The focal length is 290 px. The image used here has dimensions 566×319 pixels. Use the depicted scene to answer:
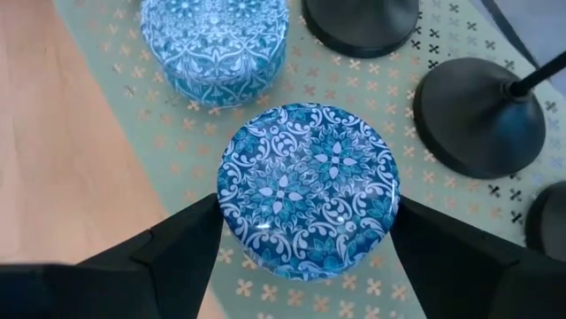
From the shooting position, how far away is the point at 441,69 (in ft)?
0.492

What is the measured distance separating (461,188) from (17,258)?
1.089 feet

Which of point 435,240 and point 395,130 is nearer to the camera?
point 435,240

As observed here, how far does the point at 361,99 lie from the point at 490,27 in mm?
96

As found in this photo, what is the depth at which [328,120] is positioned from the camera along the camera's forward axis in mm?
98

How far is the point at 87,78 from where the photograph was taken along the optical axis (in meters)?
0.294

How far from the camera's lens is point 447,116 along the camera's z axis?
14.1cm

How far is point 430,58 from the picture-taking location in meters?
0.160

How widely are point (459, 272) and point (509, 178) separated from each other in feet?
0.333

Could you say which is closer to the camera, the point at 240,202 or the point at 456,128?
the point at 240,202

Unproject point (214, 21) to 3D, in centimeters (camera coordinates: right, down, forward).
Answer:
(-2.8, -5.7, 12.0)

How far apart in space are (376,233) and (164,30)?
4.43 inches

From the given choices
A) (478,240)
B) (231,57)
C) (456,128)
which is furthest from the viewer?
(456,128)

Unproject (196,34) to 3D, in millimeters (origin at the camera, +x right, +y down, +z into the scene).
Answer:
(-35, -51, 119)

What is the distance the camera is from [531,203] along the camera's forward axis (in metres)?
0.137

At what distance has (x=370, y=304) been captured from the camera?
120 mm

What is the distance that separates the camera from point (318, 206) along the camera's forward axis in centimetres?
8.7

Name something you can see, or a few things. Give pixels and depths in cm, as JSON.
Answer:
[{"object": "round blue patterned tin", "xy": [309, 188], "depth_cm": 8.9}]
